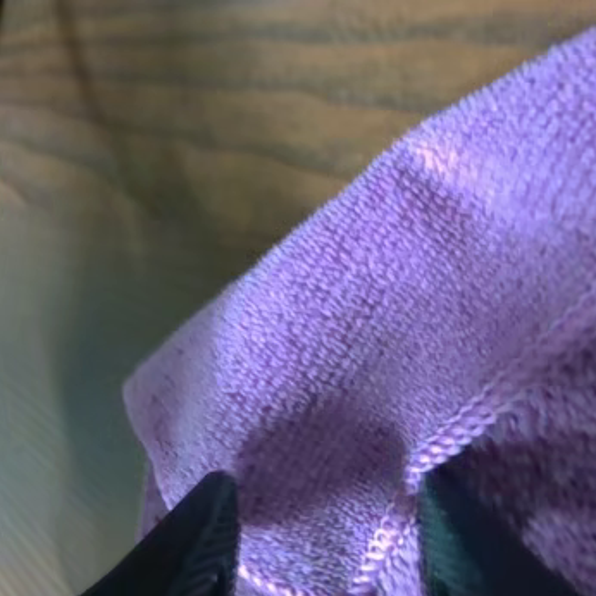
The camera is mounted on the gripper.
> What's the straight-line gap from fingertip to the purple cloth at (574, 295) in mm? Number only.
54
